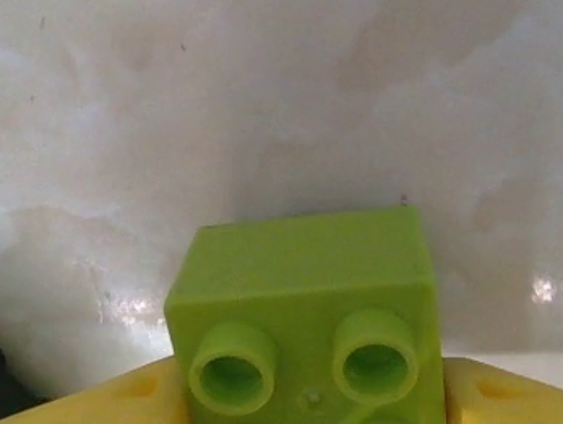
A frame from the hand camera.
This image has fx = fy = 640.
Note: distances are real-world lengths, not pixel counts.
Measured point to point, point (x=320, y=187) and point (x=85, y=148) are 0.04 meters apart.
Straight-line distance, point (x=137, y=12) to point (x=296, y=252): 0.04 meters.
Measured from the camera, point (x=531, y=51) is 0.08 meters away.
